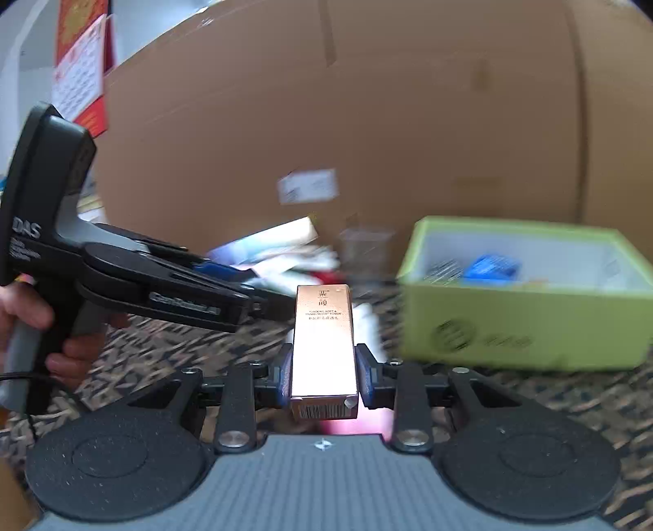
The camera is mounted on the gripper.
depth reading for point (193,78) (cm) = 38.7
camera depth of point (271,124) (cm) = 39.0
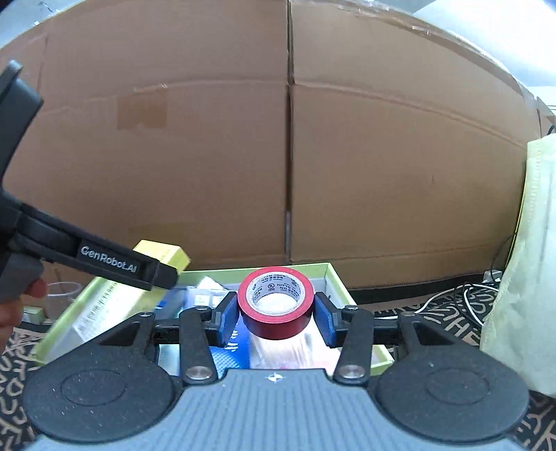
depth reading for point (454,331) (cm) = 27.7
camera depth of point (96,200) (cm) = 27.1
